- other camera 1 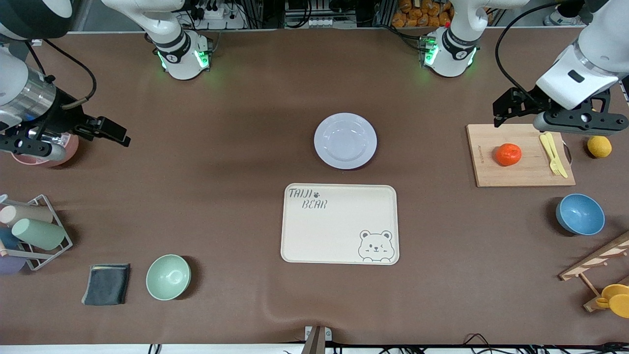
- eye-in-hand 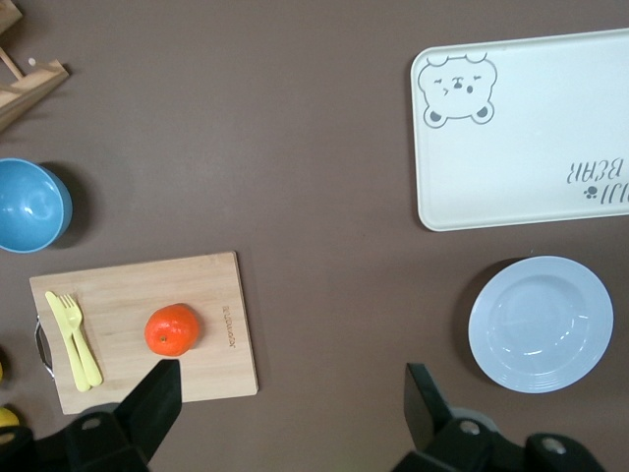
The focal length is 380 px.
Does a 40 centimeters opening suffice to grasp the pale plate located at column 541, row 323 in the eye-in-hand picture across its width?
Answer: yes
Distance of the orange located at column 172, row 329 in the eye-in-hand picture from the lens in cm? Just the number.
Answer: 54.9
